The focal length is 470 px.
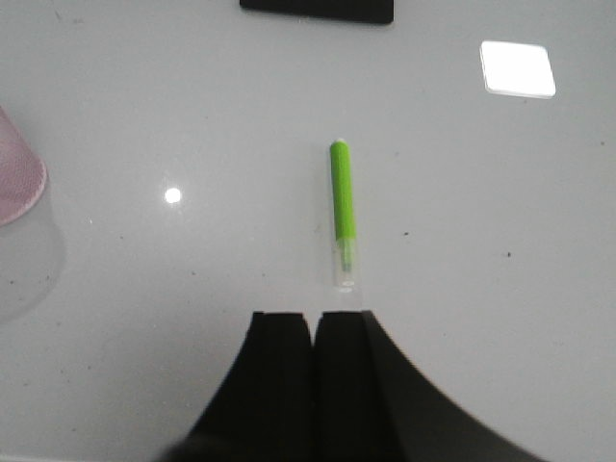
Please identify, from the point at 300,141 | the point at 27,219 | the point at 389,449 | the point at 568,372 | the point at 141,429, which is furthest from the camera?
the point at 300,141

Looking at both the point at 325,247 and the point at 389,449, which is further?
the point at 325,247

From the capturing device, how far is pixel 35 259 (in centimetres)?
34.7

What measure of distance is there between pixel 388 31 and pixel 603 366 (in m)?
0.354

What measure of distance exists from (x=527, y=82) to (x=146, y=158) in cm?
36.2

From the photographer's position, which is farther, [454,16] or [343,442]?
[454,16]

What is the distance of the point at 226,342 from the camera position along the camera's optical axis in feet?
1.067

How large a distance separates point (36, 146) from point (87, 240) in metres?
0.102

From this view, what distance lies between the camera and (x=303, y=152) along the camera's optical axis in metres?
0.407

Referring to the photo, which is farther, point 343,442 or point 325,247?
point 325,247

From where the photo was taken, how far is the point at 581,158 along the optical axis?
419mm

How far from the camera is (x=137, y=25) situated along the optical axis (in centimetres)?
47.0

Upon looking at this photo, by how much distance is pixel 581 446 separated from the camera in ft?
1.003

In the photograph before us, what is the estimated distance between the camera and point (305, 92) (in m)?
0.440

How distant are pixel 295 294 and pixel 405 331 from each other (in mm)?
83

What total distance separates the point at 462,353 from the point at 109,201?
0.287m

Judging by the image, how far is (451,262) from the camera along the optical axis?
14.33 inches

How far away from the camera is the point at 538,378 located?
325 millimetres

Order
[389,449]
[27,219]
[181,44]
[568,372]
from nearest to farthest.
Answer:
[389,449] < [568,372] < [27,219] < [181,44]

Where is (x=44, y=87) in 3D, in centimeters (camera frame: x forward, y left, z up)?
(42.4, 23.1, 11.8)

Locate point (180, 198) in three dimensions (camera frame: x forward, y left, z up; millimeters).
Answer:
(378, 99, 17)

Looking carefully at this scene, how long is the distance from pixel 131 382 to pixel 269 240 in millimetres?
136

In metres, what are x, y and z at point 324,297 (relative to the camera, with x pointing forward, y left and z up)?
(0.345, -0.015, -0.057)
